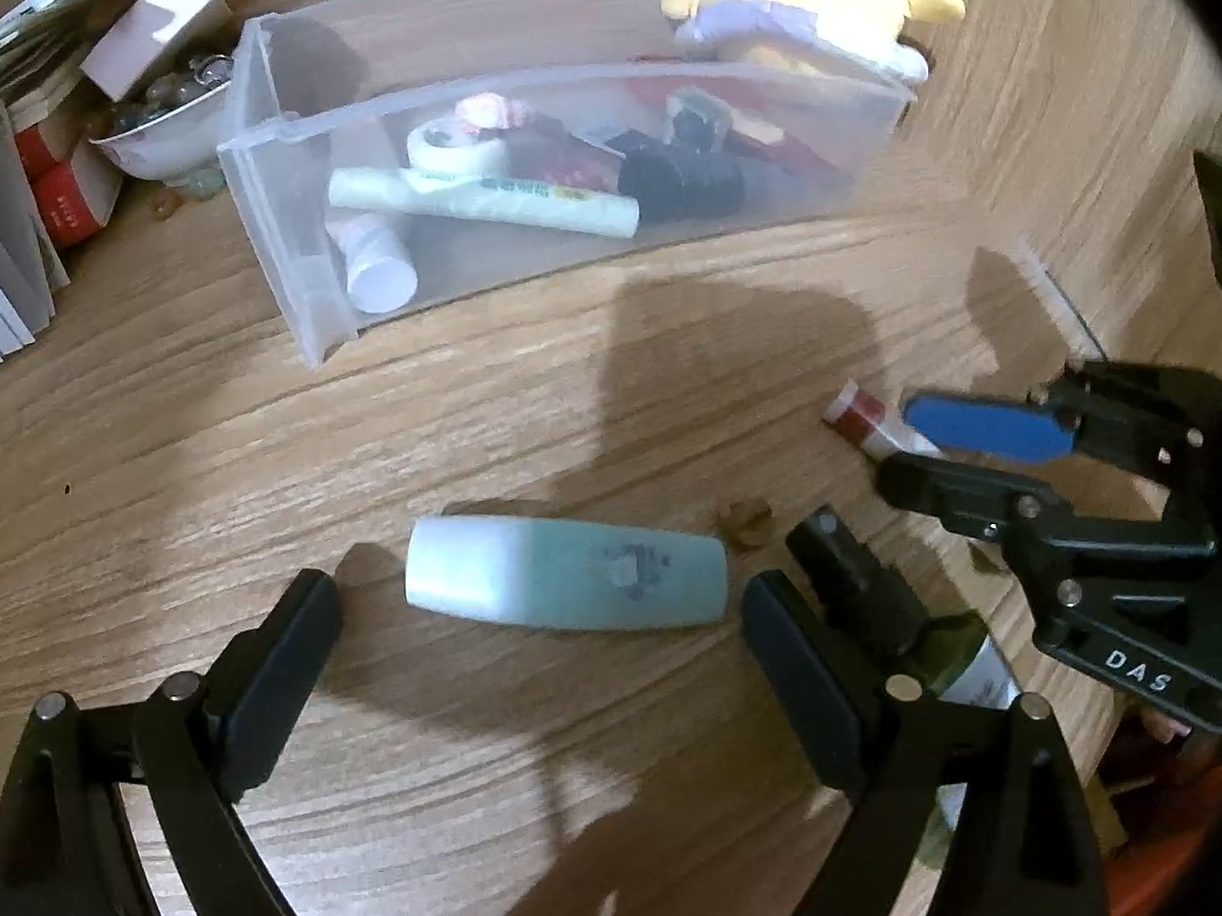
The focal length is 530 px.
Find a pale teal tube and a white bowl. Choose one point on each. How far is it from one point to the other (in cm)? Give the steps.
Pale teal tube: pixel (482, 568), depth ≈ 10.9 cm
White bowl: pixel (165, 148), depth ≈ 17.4 cm
Offset across the image ≈ 22.9 cm
Depth offset = 17.4 - 10.9 = 6.5 cm
Distance = √(offset across the image² + depth offset²) = √(22.9² + 6.5²) = 23.8 cm
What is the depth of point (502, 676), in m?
0.109
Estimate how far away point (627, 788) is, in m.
0.096
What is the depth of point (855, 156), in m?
0.178
